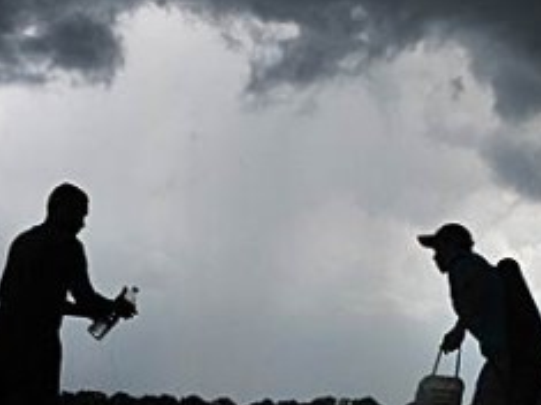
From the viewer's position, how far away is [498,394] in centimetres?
1009

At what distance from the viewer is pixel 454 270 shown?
10136 mm

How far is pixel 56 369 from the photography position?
30.1 ft

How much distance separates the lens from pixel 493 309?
1006 centimetres
